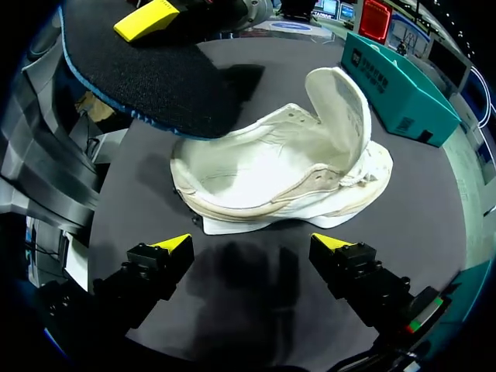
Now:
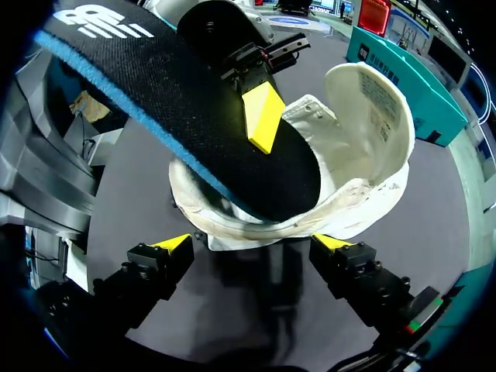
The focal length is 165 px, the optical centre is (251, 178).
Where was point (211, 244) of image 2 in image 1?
[206, 228]
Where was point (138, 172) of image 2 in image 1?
[142, 168]
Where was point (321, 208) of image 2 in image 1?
[295, 188]
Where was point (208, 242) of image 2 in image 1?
[203, 226]
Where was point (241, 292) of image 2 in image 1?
[232, 276]
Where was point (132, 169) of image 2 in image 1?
[137, 165]
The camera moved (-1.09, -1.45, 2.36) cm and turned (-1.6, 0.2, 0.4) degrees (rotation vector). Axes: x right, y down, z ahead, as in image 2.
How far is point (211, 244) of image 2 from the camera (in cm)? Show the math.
Match in image 1: (206, 228)
Lens distortion: too large to triangulate
Depth by eye ≈ 16.9 cm
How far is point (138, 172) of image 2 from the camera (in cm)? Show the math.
Match in image 1: (142, 168)
Lens distortion: too large to triangulate
Depth by eye ≈ 22.6 cm
